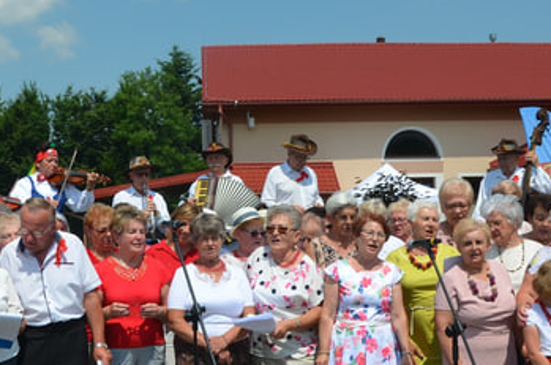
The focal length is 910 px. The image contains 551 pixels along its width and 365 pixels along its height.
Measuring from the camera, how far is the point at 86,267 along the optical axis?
222 inches

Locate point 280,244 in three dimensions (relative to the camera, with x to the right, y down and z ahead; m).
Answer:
(0.03, 0.40, 5.87)

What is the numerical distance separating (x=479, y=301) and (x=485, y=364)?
0.41m

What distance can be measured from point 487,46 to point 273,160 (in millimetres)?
9908

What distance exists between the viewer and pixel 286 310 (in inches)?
230

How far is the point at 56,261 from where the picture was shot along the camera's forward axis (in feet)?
18.3

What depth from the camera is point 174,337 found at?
19.5ft

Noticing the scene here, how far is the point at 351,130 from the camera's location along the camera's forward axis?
28.2 m

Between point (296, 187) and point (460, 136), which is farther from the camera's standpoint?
point (460, 136)

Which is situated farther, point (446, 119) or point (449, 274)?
point (446, 119)

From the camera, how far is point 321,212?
801 centimetres

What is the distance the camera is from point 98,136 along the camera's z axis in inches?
2790

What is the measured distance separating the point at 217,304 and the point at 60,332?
3.30 ft

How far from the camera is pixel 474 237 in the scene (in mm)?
5710

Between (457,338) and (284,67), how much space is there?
965 inches

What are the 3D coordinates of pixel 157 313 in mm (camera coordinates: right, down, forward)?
(-762, 841, 5745)

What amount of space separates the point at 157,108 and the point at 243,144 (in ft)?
149

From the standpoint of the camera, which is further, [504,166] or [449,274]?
[504,166]

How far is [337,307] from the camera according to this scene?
5.80 metres

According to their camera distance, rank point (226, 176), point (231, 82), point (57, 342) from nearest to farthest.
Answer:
point (57, 342) → point (226, 176) → point (231, 82)

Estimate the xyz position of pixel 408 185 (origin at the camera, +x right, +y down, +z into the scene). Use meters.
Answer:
(1.99, 0.06, 13.85)

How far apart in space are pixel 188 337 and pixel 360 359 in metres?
1.11

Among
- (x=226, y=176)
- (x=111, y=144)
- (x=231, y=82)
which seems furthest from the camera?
(x=111, y=144)
